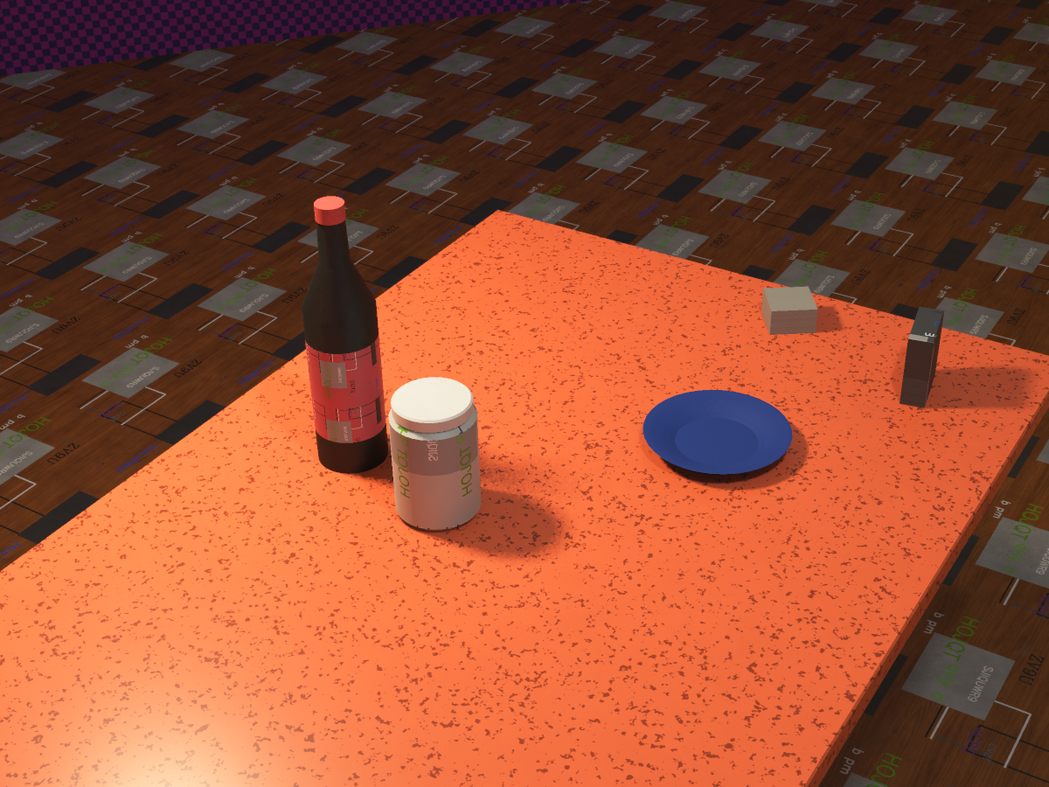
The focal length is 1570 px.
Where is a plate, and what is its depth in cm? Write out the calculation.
Position in the image: (717, 432)
Endpoints: (643, 431), (791, 431)
Span in the image = 791 - 643 = 148 px
True span ≈ 15.9 cm
Distance = focal length * true span / span in the image = 1570 * 15.9 / 148 = 168.7 cm
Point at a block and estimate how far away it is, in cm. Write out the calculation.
Position in the image: (789, 310)
Endpoints: (761, 311), (816, 309)
Span in the image = sqrt((816 - 761)^2 + (311 - 309)^2) = 55 px
True span ≈ 6.6 cm
Distance = focal length * true span / span in the image = 1570 * 6.6 / 55 = 188.4 cm
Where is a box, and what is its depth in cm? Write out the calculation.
Position in the image: (921, 357)
Endpoints: (914, 406), (928, 307)
Span in the image = sqrt((928 - 914)^2 + (406 - 307)^2) = 100 px
True span ≈ 11.2 cm
Distance = focal length * true span / span in the image = 1570 * 11.2 / 100 = 175.8 cm
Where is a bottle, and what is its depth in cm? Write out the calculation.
Position in the image: (343, 352)
Endpoints: (305, 338), (378, 330)
Span in the image = sqrt((378 - 305)^2 + (338 - 330)^2) = 73 px
True span ≈ 7.4 cm
Distance = focal length * true span / span in the image = 1570 * 7.4 / 73 = 159.2 cm
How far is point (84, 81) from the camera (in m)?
4.623
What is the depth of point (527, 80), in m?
4.561
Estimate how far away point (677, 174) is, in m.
4.018
